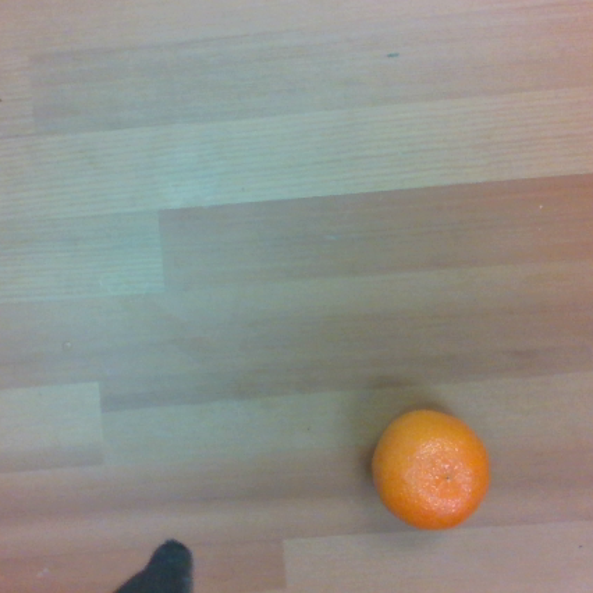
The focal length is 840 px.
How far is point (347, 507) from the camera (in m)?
0.376
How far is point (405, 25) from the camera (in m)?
0.379
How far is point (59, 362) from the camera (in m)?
0.379
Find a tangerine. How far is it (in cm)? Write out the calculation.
Pixel: (432, 469)
Edges: (401, 519), (460, 420)
Size in pixels = √((460 − 401)² + (519 − 420)²) = 115 px
Actual size ≈ 4.8 cm
Depth = focal length × actual size / size in pixels = 840 × 4.8 / 115 = 35.1 cm
